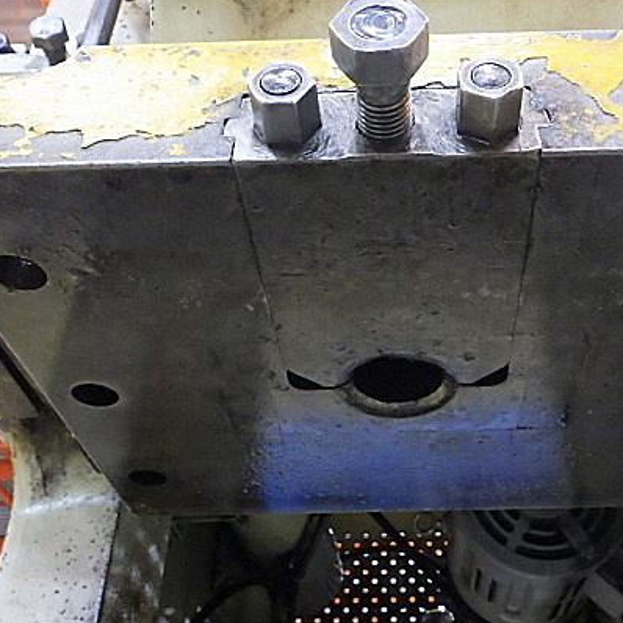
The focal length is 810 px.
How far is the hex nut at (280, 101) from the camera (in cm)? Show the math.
Endpoints: (284, 63), (284, 150)
Real span ≈ 3.4 cm
Span in pixels = 150 − 63 = 87 px
Depth = focal length × real span / span in pixels = 810 × 3.4 / 87 = 31.7 cm
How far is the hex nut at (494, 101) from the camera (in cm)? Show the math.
Endpoints: (489, 58), (489, 144)
Real span ≈ 3.4 cm
Span in pixels = 144 − 58 = 86 px
Depth = focal length × real span / span in pixels = 810 × 3.4 / 86 = 32.0 cm
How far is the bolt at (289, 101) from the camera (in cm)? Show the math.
Endpoints: (284, 63), (285, 150)
Real span ≈ 3.4 cm
Span in pixels = √((285 − 284)² + (150 − 63)²) = 87 px
Depth = focal length × real span / span in pixels = 810 × 3.4 / 87 = 31.7 cm
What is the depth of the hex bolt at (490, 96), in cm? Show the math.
Endpoints: (490, 58), (490, 145)
Real span ≈ 3.4 cm
Span in pixels = 145 − 58 = 87 px
Depth = focal length × real span / span in pixels = 810 × 3.4 / 87 = 31.7 cm
